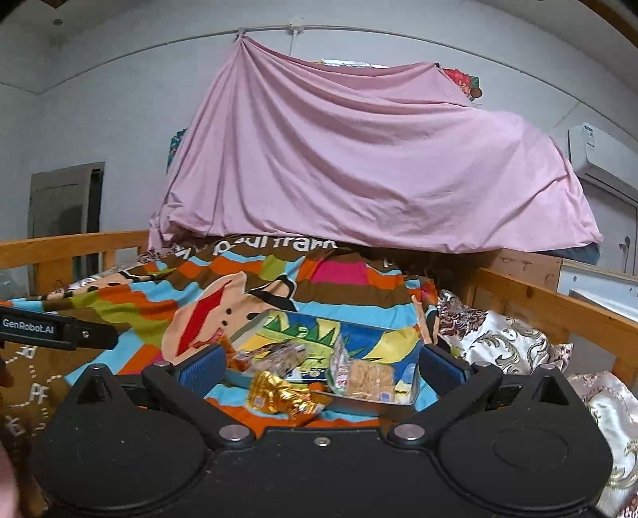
At what distance from the camera does pixel (69, 303) appear?
The z-distance from the camera to pixel (69, 303) is 41.9 cm.
At what distance from the camera does pixel (166, 287) appear?
The z-distance from the camera to pixel (166, 287) is 65.8 cm.
At what distance from the camera does pixel (512, 352) appear?
The z-distance from the camera to pixel (512, 352) is 44.4 cm.
At what distance from the camera does pixel (263, 24) appear?
The z-distance from the camera to pixel (263, 24) is 109.4 cm.
At what distance from the camera does pixel (354, 328) appear?
The z-distance from the camera to pixel (354, 328) is 64.0 cm.
